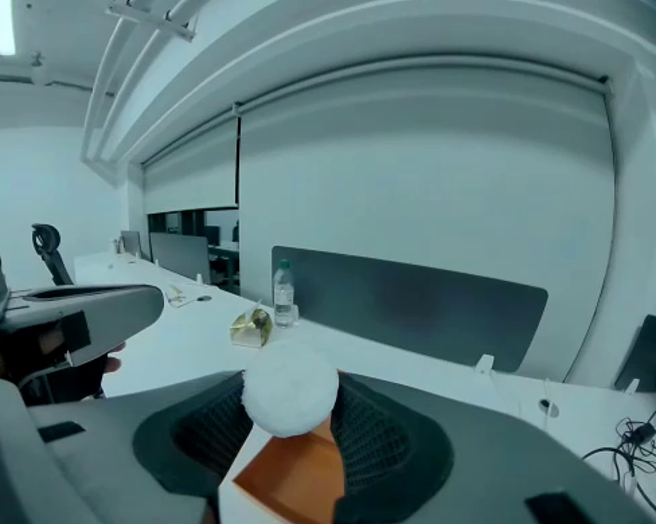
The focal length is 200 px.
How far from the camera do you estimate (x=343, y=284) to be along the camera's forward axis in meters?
0.590

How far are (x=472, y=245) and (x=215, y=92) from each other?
136.3cm

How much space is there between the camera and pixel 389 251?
77.5cm

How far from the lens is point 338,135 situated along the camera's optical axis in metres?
0.784

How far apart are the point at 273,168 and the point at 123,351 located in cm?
97.1

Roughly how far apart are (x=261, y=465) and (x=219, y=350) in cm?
34.6

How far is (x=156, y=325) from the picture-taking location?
51.9cm

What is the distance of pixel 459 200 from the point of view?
0.644 metres

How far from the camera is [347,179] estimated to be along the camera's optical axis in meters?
0.801

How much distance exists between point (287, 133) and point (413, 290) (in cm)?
87.5

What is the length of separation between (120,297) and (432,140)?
2.838 feet

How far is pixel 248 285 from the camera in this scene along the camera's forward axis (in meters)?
1.158

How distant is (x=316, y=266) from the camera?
2.021ft

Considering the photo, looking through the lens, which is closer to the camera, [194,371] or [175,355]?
[194,371]

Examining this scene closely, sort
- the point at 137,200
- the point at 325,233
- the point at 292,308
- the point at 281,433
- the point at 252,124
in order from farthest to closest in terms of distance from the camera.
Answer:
the point at 137,200 > the point at 252,124 > the point at 325,233 > the point at 292,308 > the point at 281,433

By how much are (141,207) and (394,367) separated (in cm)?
291.8

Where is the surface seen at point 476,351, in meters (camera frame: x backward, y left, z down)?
(-0.459, -0.393, 0.221)

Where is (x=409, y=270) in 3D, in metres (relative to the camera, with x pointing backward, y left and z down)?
(-0.505, -0.203, 0.020)

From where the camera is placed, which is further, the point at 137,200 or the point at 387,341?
the point at 137,200

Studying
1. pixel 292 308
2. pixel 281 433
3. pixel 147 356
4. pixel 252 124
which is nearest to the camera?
pixel 281 433

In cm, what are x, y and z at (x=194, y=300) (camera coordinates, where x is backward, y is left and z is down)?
(-74.3, 56.4, 16.0)

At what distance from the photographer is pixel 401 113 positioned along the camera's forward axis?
2.189ft

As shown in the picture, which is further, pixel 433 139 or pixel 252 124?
pixel 252 124
